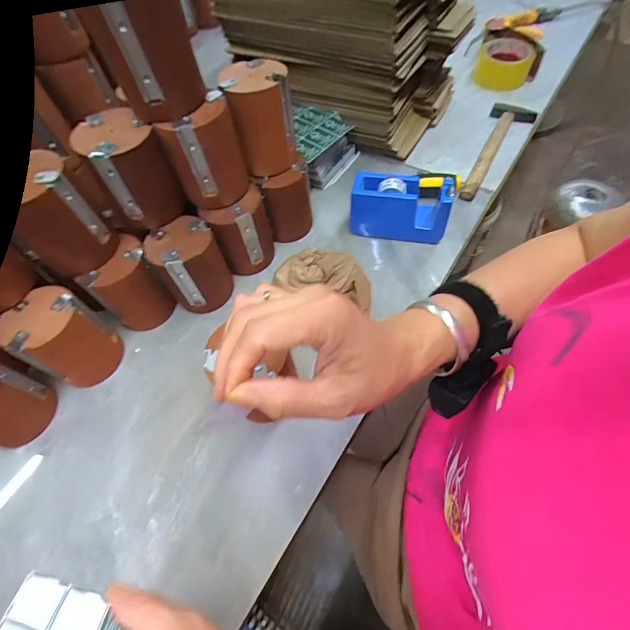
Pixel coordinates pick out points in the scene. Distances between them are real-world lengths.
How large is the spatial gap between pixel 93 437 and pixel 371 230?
0.428 m

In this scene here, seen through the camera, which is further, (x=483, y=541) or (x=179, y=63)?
(x=179, y=63)

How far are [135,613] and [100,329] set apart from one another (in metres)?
0.297

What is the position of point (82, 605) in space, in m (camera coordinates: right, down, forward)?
(-0.205, 0.256, 0.317)

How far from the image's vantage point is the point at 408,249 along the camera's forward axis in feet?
1.679

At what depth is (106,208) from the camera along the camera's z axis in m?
0.450

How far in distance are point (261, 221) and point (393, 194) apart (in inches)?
6.74

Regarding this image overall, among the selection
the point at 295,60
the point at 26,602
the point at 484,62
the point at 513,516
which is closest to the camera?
the point at 513,516

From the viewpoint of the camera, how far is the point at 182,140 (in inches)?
14.09

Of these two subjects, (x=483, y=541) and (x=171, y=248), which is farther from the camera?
(x=171, y=248)

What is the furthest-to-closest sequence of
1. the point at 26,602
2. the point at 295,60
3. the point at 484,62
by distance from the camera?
the point at 484,62, the point at 295,60, the point at 26,602

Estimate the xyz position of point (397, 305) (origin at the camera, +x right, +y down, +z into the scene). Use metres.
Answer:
(0.105, -0.012, 0.454)

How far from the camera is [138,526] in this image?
1.152ft

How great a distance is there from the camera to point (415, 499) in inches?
14.33

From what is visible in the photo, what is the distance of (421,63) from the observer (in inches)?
20.71

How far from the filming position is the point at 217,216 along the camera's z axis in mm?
422

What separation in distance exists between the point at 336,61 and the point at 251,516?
1.878ft

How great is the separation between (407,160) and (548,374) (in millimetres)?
488

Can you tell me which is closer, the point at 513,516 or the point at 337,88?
the point at 513,516

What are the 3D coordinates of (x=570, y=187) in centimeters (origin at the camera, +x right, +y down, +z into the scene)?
(83.8, -41.6, 117.4)

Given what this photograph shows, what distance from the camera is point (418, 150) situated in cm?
59.9

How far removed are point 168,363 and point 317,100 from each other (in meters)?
0.441

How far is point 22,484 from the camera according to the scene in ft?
1.234
